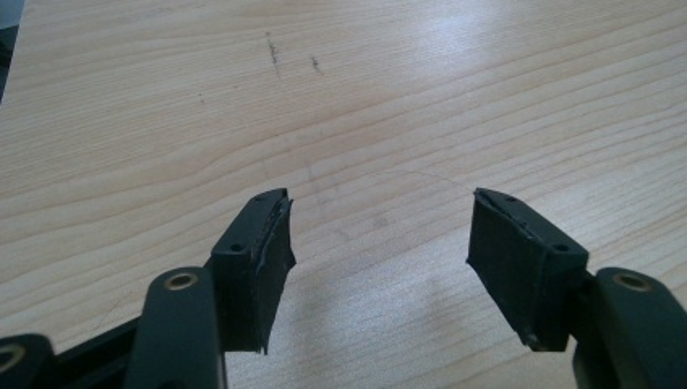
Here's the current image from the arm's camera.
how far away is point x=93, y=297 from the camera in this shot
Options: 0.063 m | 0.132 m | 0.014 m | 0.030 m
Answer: 0.132 m
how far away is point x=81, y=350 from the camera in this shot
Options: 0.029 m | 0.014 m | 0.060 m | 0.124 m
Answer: 0.060 m
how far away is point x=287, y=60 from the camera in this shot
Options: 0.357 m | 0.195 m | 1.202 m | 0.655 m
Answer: 0.195 m
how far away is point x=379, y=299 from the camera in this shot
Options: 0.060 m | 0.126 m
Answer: 0.126 m
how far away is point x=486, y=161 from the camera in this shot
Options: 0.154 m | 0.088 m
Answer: 0.154 m
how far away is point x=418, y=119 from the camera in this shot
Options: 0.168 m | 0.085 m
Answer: 0.168 m
